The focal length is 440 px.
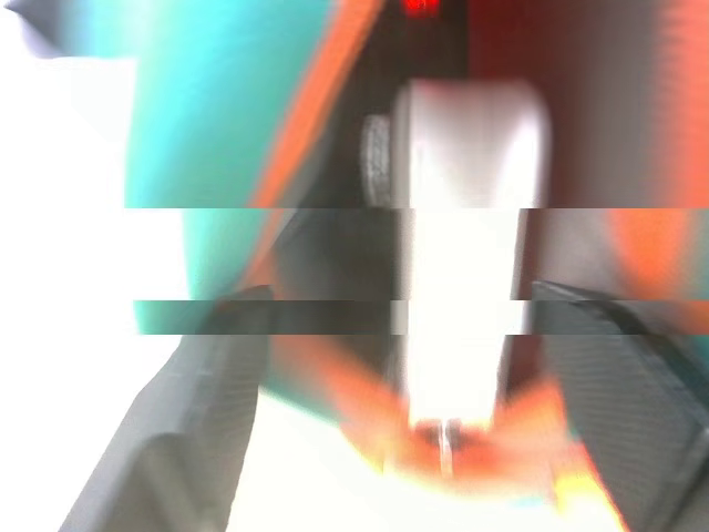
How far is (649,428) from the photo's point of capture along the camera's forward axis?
6.9 cm

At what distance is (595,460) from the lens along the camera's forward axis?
8.1 cm

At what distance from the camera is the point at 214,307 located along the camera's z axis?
0.257 ft

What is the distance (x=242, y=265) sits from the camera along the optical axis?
0.272 ft

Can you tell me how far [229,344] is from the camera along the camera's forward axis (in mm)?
71

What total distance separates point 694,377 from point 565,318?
26 mm

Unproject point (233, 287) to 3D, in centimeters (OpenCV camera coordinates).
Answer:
(-2.3, 0.4, 8.4)

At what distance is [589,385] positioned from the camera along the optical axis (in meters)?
0.080

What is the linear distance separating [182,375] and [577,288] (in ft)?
0.234

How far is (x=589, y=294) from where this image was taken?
79mm

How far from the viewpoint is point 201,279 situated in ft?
0.258

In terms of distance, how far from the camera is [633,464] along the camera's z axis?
0.235ft

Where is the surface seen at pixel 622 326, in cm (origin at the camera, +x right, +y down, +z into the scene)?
(4.3, 0.9, 6.9)

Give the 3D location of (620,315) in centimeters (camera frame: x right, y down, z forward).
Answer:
(4.2, 0.8, 6.8)
